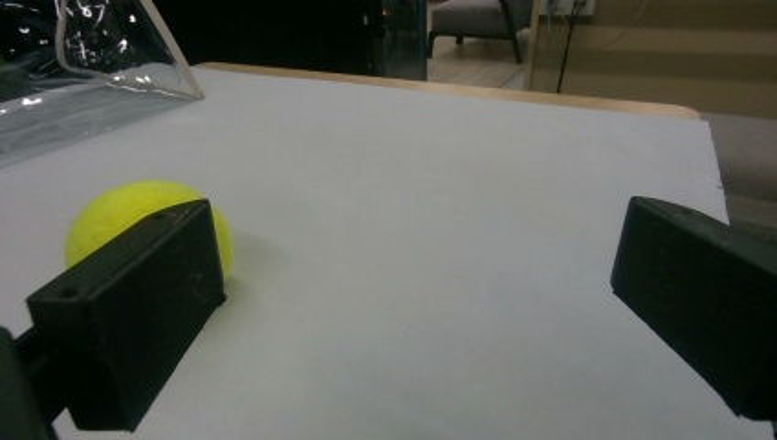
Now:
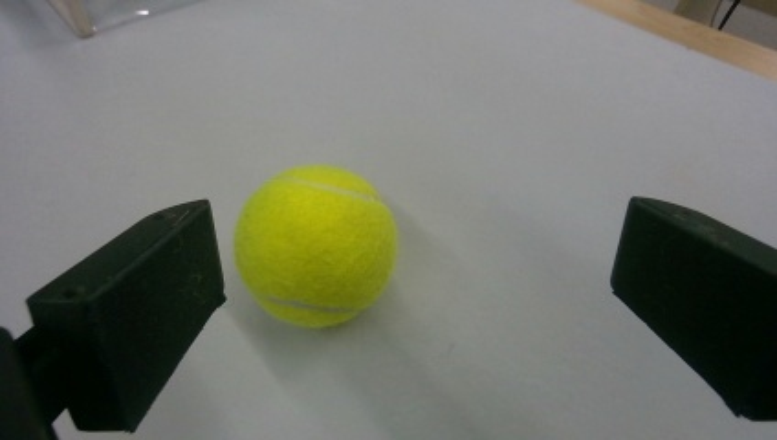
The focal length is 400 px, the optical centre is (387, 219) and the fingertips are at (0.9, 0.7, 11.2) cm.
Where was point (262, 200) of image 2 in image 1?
[88, 206]
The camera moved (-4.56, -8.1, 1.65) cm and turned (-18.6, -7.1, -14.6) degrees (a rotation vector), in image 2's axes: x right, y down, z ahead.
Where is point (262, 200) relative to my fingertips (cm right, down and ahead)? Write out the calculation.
Match in image 1: (88, 206)
Lens distortion: small
With the camera's turn undone = (88, 206) rotated by (18.6, 7.1, 14.6) degrees = (165, 5)
Disparity in y = 5 - 200 = -195 px
Pixels from centre = 5 - 219 = -214 px
Depth = (focal length * move down - pixels from centre * move ahead) / disparity = (400 * (-8.1) - (-214) * 1.65) / (-195) = (-3240 - (-353.1)) / (-195) = -2886.9 / (-195) = 14.8 cm
Right of the camera = (x - centre x) * depth / focal length = (262 - 387) * 14.8 / 400 = -4.6 cm
Down from the camera = (y - centre y) * depth / focal length = (200 - 219) * 14.8 / 400 = -0.7 cm
From the fingertips = (right, down, depth) - fingertips = (-4.6, -0.7, 14.8) - (0.9, 0.7, 11.2) = (-5.5, -1.4, 3.6) cm
Would the fingertips close on that exact spot? no
